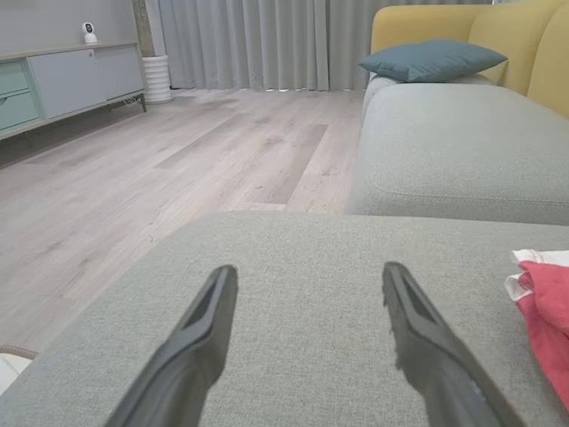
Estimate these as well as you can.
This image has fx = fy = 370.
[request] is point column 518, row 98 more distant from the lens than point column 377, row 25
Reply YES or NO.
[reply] NO
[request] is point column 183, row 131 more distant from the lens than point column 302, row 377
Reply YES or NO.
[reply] YES
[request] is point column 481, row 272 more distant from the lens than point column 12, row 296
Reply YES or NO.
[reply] NO
